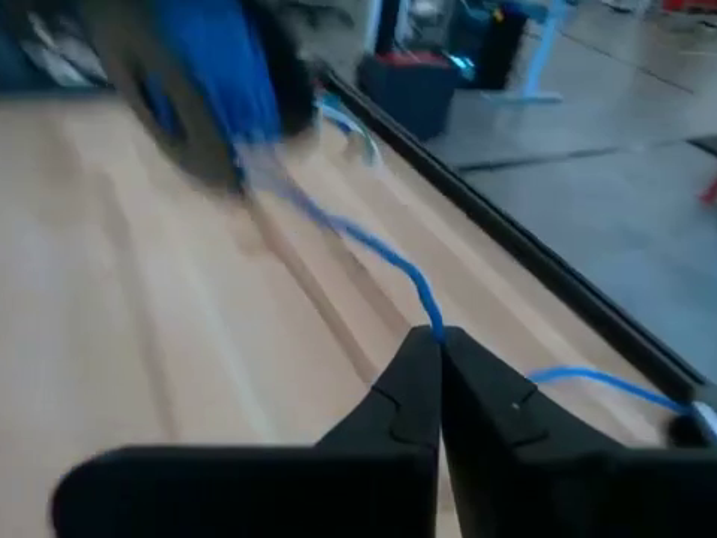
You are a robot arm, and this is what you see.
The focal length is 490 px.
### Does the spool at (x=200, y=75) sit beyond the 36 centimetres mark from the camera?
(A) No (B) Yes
(A)

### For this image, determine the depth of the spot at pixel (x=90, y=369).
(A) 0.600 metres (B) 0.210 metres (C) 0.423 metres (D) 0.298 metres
(D)

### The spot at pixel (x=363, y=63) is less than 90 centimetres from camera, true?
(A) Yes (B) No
(B)

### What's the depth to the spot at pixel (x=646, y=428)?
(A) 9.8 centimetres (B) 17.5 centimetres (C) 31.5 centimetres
(C)

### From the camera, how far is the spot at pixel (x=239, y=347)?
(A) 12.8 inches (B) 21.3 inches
(A)

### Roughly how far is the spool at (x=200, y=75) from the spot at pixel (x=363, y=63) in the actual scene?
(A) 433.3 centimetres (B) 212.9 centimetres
(B)

